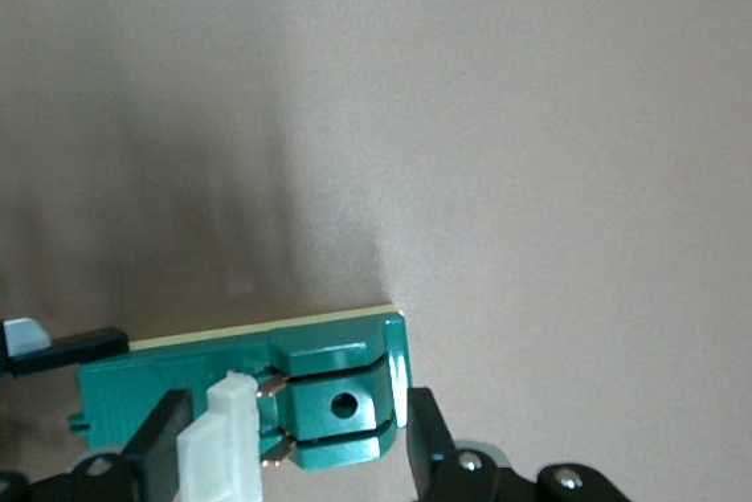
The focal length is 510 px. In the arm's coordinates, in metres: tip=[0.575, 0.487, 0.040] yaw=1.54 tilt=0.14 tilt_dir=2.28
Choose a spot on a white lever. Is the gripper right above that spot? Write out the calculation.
White lever: at (224, 461)
Spot straight below the gripper: (297, 413)
Gap right in the image ≈ -0.021 m
Gap up in the image ≈ -0.002 m
Image right, in the arm's axes = (cos(yaw), sin(yaw)) = (cos(1.54), sin(1.54)) = (0.031, 1.000)
Image up, in the arm's axes = (-sin(yaw), cos(yaw)) = (-1.000, 0.031)
Move = gap right * image right + gap up * image up = -0.021 * (0.031, 1.000) + (-0.002) * (-1.000, 0.031) = (0.001, -0.021) m
New position = tip + move = (0.575, 0.487) + (0.001, -0.021) = (0.576, 0.466) m
Distance to move = sqrt(0.001^2 + (-0.021)^2) = 0.021 m
Lined up (within 0.02 m)? 0.021 >= 0.02, so no
